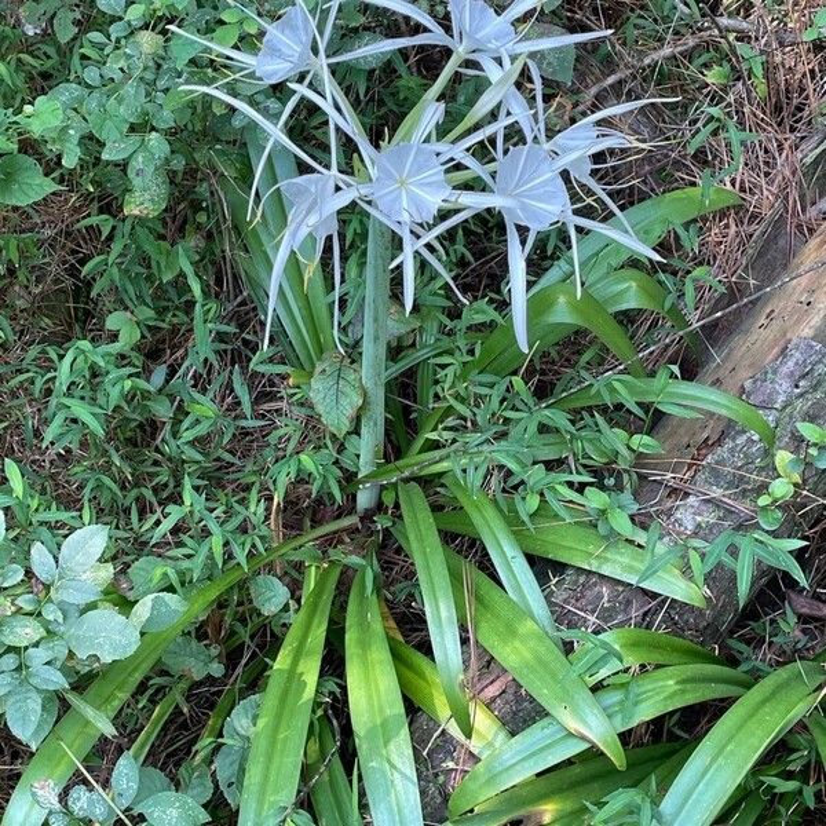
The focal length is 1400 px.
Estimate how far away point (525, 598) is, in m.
1.145
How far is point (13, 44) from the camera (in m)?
1.327
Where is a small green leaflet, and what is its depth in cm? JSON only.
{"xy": [336, 393], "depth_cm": 122.6}
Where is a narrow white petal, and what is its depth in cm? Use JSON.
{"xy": [518, 287], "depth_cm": 100.1}
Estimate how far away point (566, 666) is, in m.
1.088
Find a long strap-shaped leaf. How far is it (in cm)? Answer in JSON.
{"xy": [618, 712], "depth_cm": 109.0}
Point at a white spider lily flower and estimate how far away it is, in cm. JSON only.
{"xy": [529, 211], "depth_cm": 96.1}
